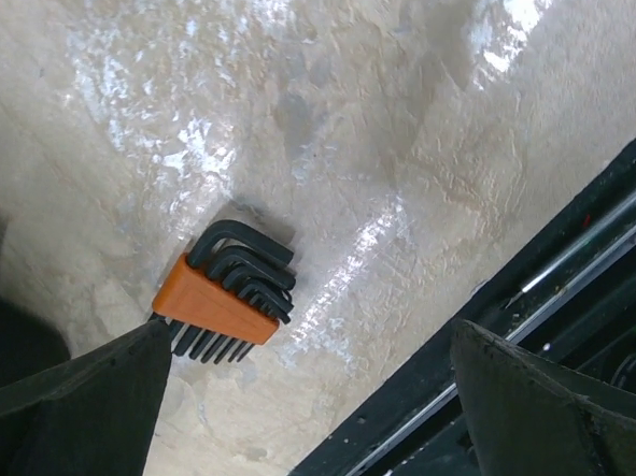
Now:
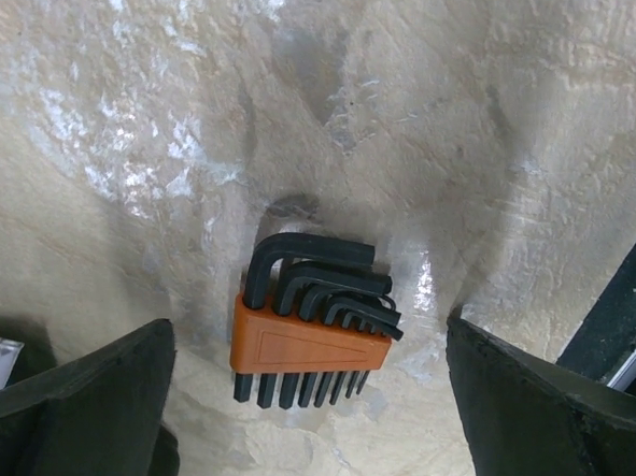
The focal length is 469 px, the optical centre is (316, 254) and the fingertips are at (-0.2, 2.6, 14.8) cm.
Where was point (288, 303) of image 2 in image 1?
[218, 272]
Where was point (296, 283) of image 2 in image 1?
[230, 259]
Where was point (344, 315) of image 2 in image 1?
[254, 295]
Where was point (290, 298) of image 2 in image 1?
[220, 268]
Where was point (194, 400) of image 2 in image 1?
[104, 326]
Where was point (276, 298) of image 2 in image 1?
[209, 265]
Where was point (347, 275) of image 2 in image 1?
[268, 266]
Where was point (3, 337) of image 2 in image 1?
out of view
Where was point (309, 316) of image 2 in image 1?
[228, 286]
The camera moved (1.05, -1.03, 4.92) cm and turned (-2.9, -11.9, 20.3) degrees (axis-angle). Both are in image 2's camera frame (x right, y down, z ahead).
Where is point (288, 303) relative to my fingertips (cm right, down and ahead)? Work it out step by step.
Match in image 1: (218, 272)
Lens distortion: small
Without the rotation = (218, 272) rotated by (2.9, 11.9, -20.3) degrees = (323, 264)
Disparity in y = 264 − 303 = -39 px
Pixels from centre = 264 − 254 = 10 px
Depth = (focal length × move down − pixels from centre × move ahead) ÷ disparity = (469 × (-1.03) − 10 × 4.92) ÷ (-39) = (-483.07 − 49.2) ÷ (-39) = -532.27 ÷ (-39) = 13.6 cm
Right of the camera = (x − centre x) × depth ÷ focal length = (288 − 316) × 13.6 ÷ 469 = -0.8 cm
Down from the camera = (y − centre y) × depth ÷ focal length = (303 − 254) × 13.6 ÷ 469 = 1.4 cm
From the fingertips = (right, down, depth) − fingertips = (-0.8, 1.4, 13.6) − (-0.2, 2.6, 14.8) = (-0.6, -1.2, -1.2) cm
If I closed now, would that point be between the fingertips? maybe
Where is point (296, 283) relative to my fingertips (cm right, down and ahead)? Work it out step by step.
Match in image 1: (230, 259)
Lens distortion: small
Without the rotation = (230, 259) rotated by (2.9, 11.9, -20.3) degrees = (329, 248)
Disparity in y = 248 − 283 = -35 px
Pixels from centre = 248 − 254 = -6 px
Depth = (focal length × move down − pixels from centre × move ahead) ÷ disparity = (469 × (-1.03) − (-6) × 4.92) ÷ (-35) = (-483.07 − (-29.52)) ÷ (-35) = -453.55 ÷ (-35) = 13.0 cm
Right of the camera = (x − centre x) × depth ÷ focal length = (296 − 316) × 13.0 ÷ 469 = -0.6 cm
Down from the camera = (y − centre y) × depth ÷ focal length = (283 − 254) × 13.0 ÷ 469 = 0.8 cm
From the fingertips = (right, down, depth) − fingertips = (-0.6, 0.8, 13.0) − (-0.2, 2.6, 14.8) = (-0.4, -1.8, -1.8) cm
If I closed now, would that point be between the fingertips? no
